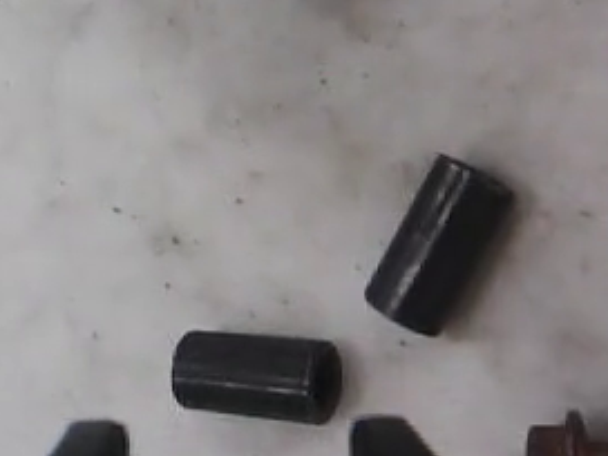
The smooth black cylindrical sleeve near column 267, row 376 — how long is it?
3.7 centimetres
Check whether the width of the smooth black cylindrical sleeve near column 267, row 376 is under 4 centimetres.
yes
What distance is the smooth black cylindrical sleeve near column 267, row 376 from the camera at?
22.7 centimetres
